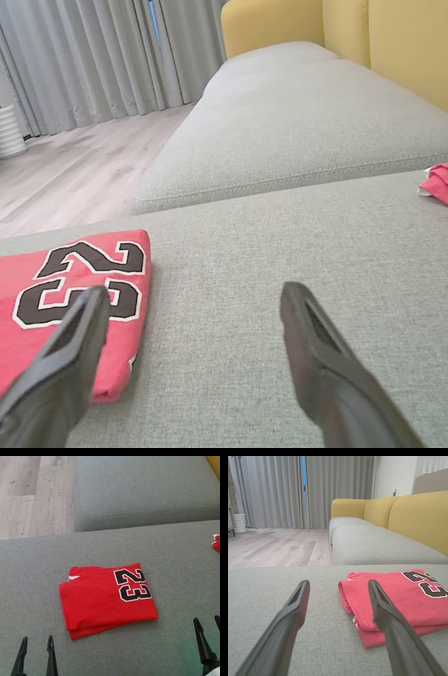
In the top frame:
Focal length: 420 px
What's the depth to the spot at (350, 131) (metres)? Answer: The camera is 0.671 metres from the spot at (350, 131).
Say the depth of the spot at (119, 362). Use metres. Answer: 0.215 metres.
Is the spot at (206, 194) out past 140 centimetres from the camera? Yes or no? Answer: No
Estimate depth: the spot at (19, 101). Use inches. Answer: I'd estimate 152.1 inches.
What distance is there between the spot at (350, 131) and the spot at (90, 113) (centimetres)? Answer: Straight line: 362.3 centimetres.
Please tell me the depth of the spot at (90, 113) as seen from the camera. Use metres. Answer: The camera is 3.888 metres from the spot at (90, 113).
